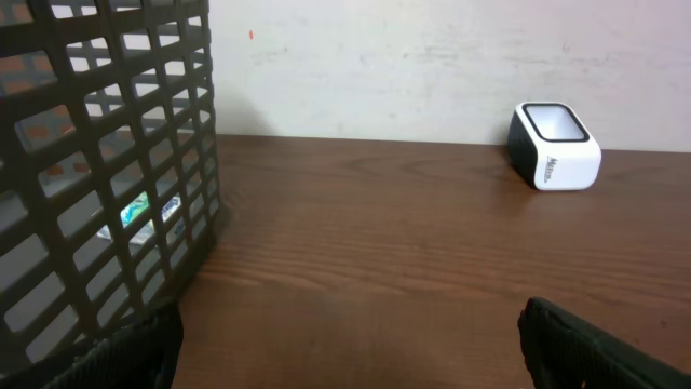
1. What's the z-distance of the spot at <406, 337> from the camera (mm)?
280
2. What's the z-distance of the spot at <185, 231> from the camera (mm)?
293
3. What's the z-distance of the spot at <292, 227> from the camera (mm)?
398
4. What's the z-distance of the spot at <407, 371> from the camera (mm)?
256
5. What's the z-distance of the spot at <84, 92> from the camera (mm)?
165
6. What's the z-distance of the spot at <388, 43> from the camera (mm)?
533
